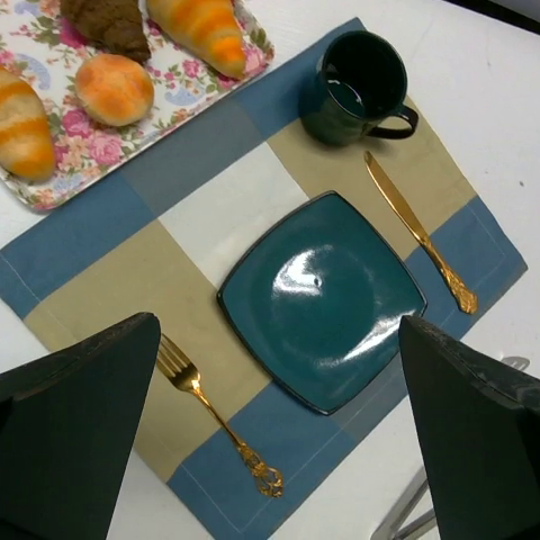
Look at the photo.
the bread near column 115, row 89 width estimate	65mm
3D distance between the bread near column 115, row 89 and the dark cup near column 354, row 90	248mm
